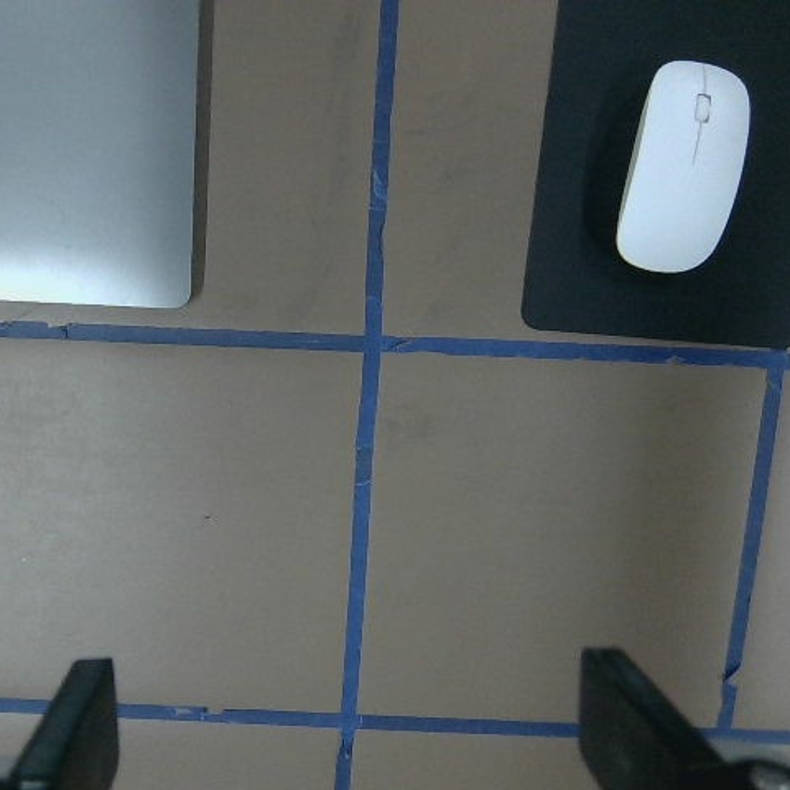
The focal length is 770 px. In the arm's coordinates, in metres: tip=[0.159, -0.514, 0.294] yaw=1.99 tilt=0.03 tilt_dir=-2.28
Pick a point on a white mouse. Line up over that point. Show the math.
White mouse: at (690, 144)
Where the gripper would land: (314, 449)
Offset right in the picture ≈ 0.203 m
Offset up in the picture ≈ 0.165 m
Picture right, in the arm's axes = (cos(yaw), sin(yaw)) = (cos(1.99), sin(1.99)) = (-0.407, 0.913)
Picture up, in the arm's axes = (-sin(yaw), cos(yaw)) = (-0.913, -0.407)
Move = offset right × picture right + offset up × picture up = 0.203 × (-0.407, 0.913) + 0.165 × (-0.913, -0.407) = (-0.233, 0.118) m
Target = tip + move = (0.159, -0.514) + (-0.233, 0.118) = (-0.074, -0.396) m
Length of the move = √((-0.233)² + 0.118²) = 0.261 m
Lined up before the move (within 0.02 m)? 0.261 ≥ 0.02, so no
